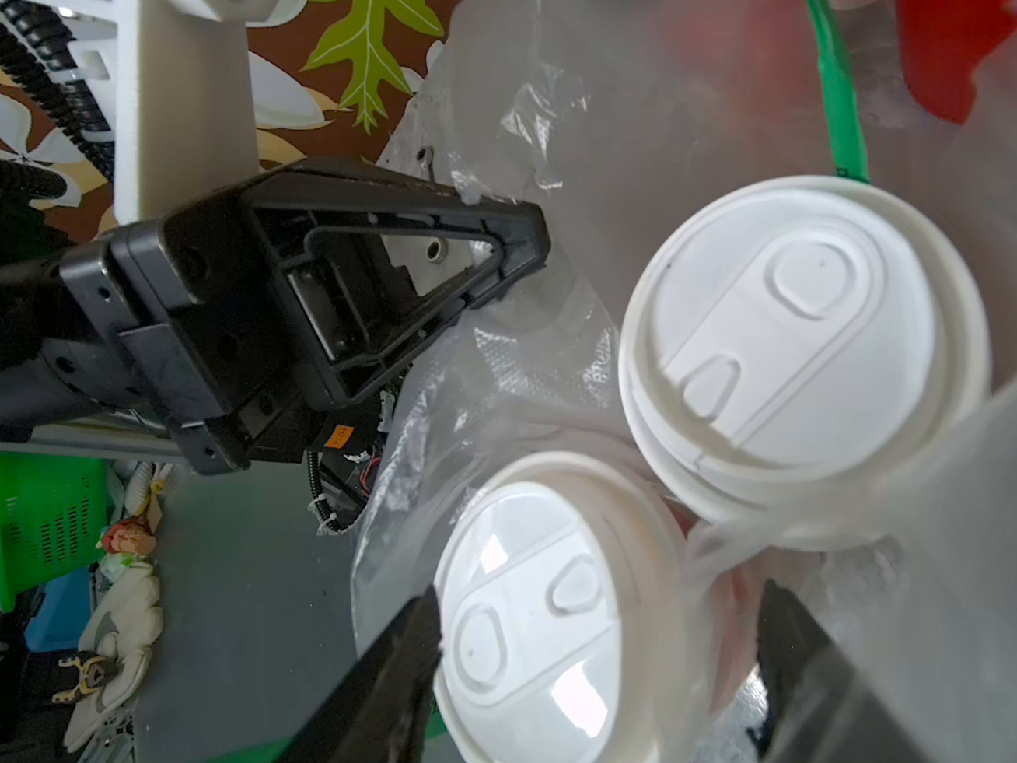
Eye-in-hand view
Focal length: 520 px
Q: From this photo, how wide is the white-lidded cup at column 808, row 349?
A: 75 mm
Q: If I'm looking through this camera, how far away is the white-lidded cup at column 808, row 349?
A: 119 mm
